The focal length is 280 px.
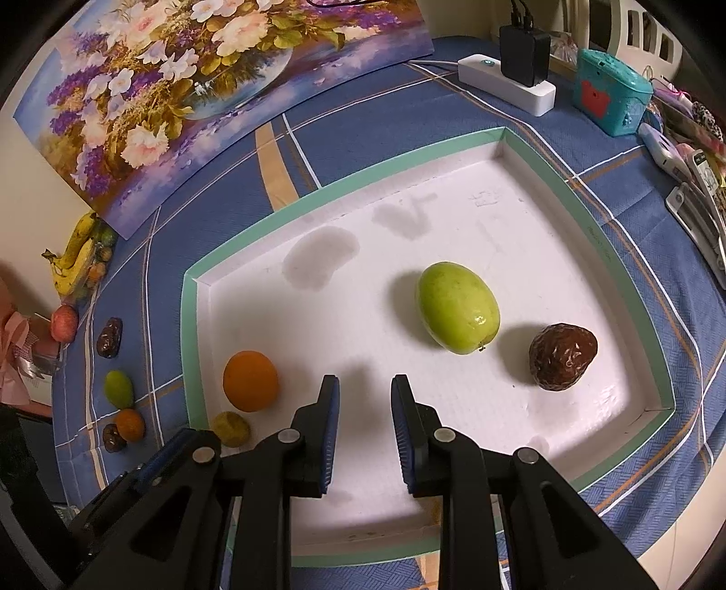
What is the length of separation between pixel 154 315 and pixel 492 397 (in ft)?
1.040

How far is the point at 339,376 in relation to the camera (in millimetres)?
163

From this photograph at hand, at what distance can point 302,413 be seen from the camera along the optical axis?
9.1cm

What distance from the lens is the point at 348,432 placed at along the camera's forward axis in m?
0.151

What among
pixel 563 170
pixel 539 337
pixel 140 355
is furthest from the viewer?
pixel 140 355

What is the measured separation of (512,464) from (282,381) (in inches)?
5.70

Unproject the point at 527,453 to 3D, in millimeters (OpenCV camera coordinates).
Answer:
(47, 40, 62)

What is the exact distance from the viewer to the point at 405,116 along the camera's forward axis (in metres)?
0.223

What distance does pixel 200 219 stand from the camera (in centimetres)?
25.9

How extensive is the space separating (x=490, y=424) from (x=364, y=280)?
4.56 inches

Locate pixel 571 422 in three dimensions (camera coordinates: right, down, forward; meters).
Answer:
(0.118, 0.062, 0.115)

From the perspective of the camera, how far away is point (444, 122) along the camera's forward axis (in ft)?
0.681

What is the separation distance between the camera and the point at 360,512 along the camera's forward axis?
13.3 centimetres

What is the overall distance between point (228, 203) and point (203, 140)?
0.150m

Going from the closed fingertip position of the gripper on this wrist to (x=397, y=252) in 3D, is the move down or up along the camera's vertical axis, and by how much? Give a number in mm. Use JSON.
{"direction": "up", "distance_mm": 76}

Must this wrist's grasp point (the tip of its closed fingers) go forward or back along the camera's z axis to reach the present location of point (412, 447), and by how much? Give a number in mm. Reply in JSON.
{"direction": "back", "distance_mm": 58}

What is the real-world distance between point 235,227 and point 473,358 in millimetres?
224

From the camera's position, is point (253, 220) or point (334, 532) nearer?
point (334, 532)

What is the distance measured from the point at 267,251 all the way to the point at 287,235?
0.022 meters

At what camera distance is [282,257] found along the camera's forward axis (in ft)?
0.669

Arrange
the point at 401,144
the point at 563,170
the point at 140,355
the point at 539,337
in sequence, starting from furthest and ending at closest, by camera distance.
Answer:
the point at 140,355 > the point at 401,144 > the point at 563,170 > the point at 539,337

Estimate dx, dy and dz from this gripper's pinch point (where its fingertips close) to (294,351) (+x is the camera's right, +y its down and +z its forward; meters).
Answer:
(-0.045, -0.011, 0.047)

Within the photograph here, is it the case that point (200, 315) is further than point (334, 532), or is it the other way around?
point (200, 315)

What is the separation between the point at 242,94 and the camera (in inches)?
9.99

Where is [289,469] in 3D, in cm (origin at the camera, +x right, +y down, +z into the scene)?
(-2.0, 4.4, 6.7)

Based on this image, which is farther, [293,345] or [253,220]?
[253,220]

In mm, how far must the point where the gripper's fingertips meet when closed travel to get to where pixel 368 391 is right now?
28
